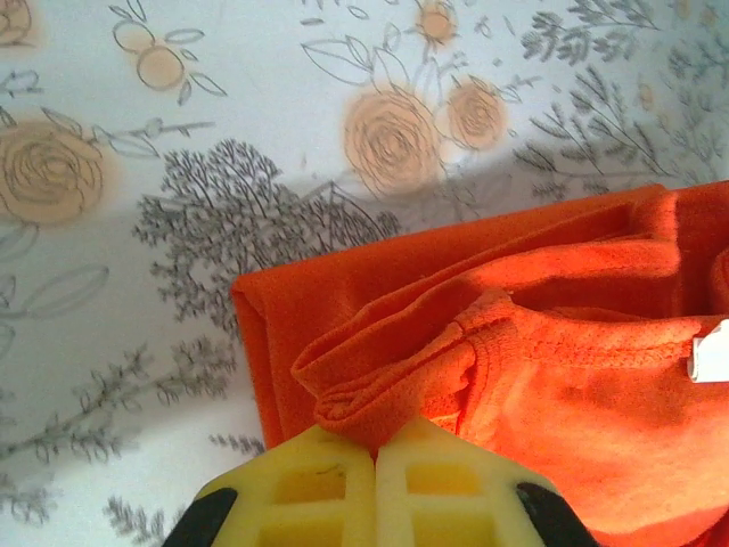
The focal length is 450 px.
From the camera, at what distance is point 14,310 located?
10.8 centimetres

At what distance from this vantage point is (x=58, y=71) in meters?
0.114

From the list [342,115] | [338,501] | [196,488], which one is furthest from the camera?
[342,115]

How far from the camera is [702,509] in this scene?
0.399ft

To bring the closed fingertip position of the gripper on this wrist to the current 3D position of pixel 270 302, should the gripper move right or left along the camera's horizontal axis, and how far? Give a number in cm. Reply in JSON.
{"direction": "left", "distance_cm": 2.8}

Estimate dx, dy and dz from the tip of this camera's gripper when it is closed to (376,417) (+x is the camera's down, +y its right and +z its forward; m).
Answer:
(-0.009, 0.000, -0.016)

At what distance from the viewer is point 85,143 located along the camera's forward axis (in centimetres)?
11.6

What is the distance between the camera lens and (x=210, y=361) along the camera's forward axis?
0.420ft

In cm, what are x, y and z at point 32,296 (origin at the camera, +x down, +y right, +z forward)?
(0.6, -8.4, 11.0)

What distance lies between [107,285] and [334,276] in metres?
0.060

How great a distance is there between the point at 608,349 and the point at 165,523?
0.412 feet

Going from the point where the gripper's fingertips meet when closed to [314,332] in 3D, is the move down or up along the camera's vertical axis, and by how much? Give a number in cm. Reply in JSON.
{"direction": "up", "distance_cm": 1.9}

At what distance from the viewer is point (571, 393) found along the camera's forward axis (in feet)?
0.347

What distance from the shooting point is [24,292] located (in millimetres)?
109

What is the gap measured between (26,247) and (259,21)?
94 millimetres

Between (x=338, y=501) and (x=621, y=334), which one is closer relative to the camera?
(x=338, y=501)

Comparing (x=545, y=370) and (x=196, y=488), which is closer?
(x=545, y=370)

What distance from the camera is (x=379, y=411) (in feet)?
0.253

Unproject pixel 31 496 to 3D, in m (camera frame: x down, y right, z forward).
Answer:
(0.054, -0.083, 0.108)

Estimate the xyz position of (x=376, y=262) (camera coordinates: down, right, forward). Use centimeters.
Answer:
(-0.3, 0.2, 12.8)

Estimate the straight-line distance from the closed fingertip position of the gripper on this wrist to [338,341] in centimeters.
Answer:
2.2

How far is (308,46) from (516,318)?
11.1 cm

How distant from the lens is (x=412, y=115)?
6.44 inches

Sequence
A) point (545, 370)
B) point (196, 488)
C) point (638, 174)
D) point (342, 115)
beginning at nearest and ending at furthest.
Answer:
point (545, 370) < point (196, 488) < point (342, 115) < point (638, 174)

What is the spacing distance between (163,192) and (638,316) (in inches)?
5.34

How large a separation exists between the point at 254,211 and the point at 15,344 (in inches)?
2.73
